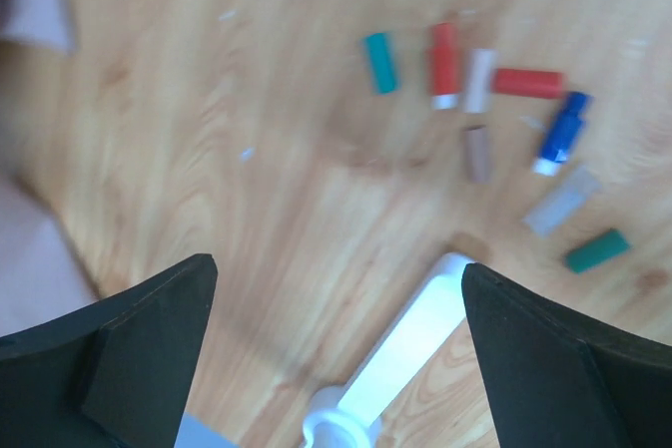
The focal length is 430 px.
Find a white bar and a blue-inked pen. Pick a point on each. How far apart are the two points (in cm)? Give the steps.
White bar: at (569, 196), depth ~ 22.2 cm
Blue-inked pen: at (567, 126), depth ~ 20.3 cm
Difference across the image ~ 3.4 cm
Depth difference = 22.2 - 20.3 = 1.9 cm
Distance = sqrt(difference across the image**2 + depth difference**2) = sqrt(3.4**2 + 1.9**2) = 3.9 cm
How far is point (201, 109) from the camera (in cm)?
27.7
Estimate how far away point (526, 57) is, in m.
0.208
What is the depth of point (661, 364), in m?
0.062
